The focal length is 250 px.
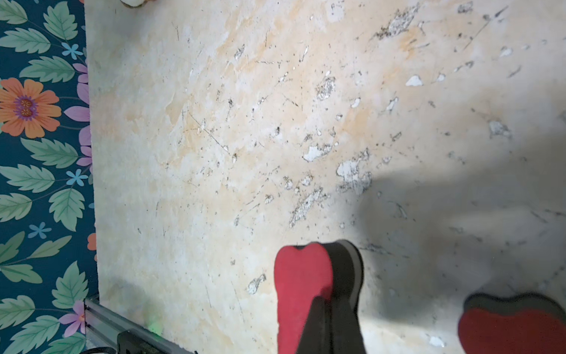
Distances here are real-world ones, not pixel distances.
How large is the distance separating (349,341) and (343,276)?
0.024 meters

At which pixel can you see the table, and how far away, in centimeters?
(496, 199), 9.7 centimeters

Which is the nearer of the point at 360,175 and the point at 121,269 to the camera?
the point at 360,175

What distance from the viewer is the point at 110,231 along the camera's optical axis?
468mm

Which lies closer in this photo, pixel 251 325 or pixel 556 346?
pixel 556 346

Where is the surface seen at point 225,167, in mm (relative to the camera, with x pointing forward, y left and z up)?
(236, 49, 9)

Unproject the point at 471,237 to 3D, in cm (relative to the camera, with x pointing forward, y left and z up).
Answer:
(10.5, -8.7, -2.6)

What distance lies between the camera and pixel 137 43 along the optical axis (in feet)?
1.211

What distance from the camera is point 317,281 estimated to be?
0.093 metres

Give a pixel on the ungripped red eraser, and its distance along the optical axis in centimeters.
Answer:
[516, 347], 8.0 centimeters

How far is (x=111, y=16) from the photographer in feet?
1.438

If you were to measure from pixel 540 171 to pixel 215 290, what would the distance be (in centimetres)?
25.7

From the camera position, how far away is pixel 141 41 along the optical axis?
0.357 meters

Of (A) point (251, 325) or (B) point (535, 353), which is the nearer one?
(B) point (535, 353)

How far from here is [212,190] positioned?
0.253 m

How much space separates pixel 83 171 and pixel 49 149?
0.064 meters

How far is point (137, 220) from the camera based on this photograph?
38.4cm

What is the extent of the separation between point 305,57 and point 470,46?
99 mm

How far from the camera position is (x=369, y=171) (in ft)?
0.455
